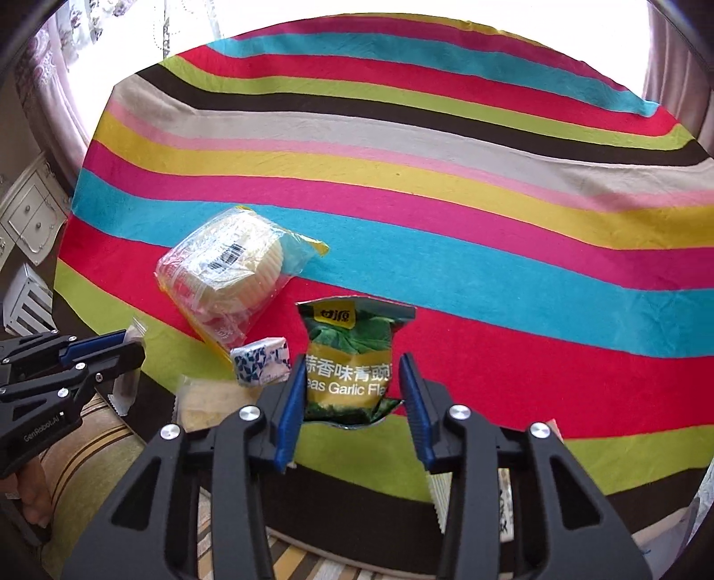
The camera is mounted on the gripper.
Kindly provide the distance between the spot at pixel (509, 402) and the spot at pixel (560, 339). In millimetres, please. 61 millimetres
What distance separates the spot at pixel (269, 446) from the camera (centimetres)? 6.7 centimetres
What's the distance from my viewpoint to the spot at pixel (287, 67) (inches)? 12.8 inches
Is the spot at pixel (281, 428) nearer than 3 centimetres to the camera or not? No
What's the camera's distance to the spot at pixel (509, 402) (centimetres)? 13.3 centimetres
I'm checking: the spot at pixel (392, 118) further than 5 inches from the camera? Yes
